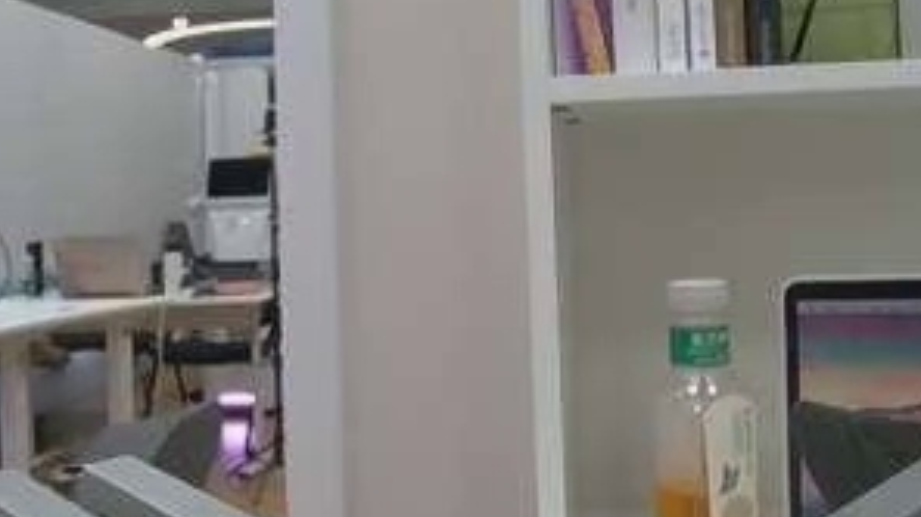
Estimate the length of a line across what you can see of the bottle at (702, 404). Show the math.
True size ≈ 6.0 cm
Opposite edges: (661, 404), (751, 404)
Size in the image = 751 - 661 = 90 px
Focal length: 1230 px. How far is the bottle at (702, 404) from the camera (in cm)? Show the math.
Depth = focal length * true size / size in the image = 1230 * 6.0 / 90 = 82.0 cm
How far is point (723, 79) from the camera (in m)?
0.810
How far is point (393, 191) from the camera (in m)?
1.100
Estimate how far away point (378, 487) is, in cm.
109.2
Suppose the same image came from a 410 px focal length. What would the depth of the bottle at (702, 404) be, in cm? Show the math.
Depth = focal length * true size / size in the image = 410 * 6.0 / 90 = 27.3 cm
